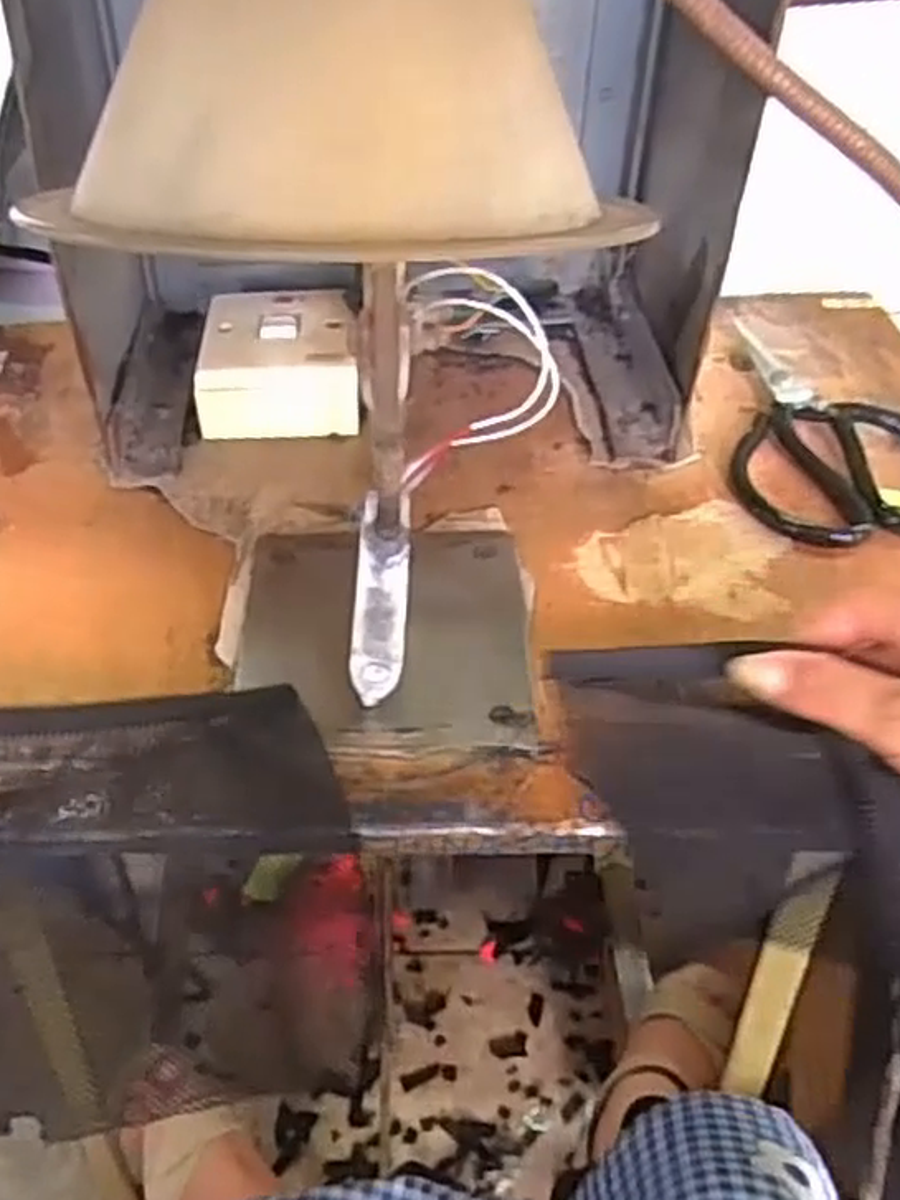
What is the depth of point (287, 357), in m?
0.584
